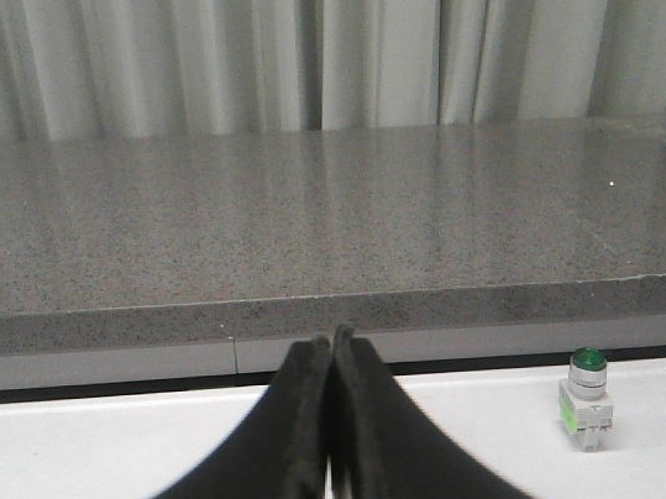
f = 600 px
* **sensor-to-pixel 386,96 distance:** 43.1 in
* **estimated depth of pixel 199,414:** 21.8 in
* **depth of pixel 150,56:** 41.0 in
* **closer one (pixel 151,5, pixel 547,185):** pixel 547,185
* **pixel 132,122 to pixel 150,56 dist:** 4.8 in
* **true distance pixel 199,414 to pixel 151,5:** 29.3 in
